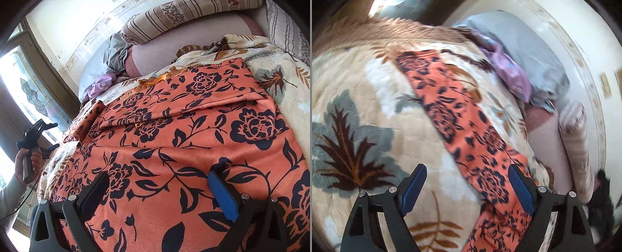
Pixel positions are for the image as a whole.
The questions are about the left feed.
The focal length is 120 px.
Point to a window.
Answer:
[25, 92]

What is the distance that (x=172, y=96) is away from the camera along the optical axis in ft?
0.717

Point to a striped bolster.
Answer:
[174,19]

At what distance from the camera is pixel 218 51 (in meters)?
0.312

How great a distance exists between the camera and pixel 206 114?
150 millimetres

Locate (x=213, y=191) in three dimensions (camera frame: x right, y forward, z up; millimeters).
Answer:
(47, 83, -46)

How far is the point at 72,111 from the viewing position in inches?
40.02

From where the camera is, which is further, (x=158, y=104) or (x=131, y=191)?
(x=158, y=104)

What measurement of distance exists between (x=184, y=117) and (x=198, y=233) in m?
0.145

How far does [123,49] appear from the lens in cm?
54.9

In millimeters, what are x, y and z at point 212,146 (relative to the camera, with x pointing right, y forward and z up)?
(58, 115, -11)

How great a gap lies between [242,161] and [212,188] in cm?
3.9

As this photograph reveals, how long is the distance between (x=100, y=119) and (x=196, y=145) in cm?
30.9

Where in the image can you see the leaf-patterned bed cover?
(275, 77)

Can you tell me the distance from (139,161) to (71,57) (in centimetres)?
133.5

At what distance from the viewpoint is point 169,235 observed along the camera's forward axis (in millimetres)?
70

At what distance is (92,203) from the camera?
0.069 metres

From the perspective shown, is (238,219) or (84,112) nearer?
(238,219)

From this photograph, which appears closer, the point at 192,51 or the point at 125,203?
the point at 125,203

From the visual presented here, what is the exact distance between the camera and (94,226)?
101 mm
